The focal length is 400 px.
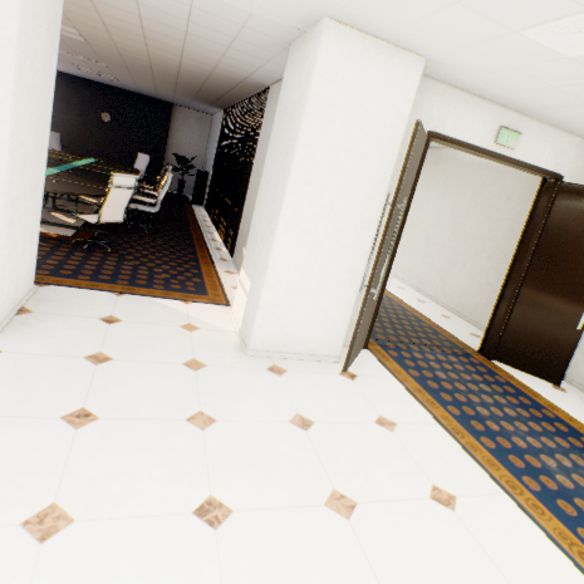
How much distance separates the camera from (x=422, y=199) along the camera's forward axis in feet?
28.6

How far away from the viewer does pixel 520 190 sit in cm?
635

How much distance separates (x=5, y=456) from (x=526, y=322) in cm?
546

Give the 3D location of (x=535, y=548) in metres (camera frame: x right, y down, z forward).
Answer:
(1.45, 1.52, 2.47)

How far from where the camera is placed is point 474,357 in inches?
212

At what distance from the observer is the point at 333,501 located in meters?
2.44

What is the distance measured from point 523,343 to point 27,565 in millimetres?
5413

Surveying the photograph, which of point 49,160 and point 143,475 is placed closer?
point 143,475

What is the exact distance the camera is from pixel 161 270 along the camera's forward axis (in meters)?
5.70

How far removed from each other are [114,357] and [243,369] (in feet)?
3.47

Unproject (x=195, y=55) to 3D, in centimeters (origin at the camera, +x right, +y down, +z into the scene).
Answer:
(-138, -339, 555)

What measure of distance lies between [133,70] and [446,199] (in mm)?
7176

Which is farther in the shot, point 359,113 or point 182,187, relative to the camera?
point 182,187

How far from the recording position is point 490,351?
5.46 metres

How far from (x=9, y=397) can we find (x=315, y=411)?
210cm

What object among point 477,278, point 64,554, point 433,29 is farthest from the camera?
point 477,278

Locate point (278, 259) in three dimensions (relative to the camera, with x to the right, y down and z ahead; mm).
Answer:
(-124, -309, 3672)

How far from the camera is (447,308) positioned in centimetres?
761

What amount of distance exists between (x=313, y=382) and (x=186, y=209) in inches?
357

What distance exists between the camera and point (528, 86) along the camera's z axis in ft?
11.2

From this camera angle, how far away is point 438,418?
11.9 feet

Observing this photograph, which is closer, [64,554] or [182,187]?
[64,554]

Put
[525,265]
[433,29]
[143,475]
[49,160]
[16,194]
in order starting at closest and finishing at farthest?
1. [143,475]
2. [433,29]
3. [16,194]
4. [525,265]
5. [49,160]
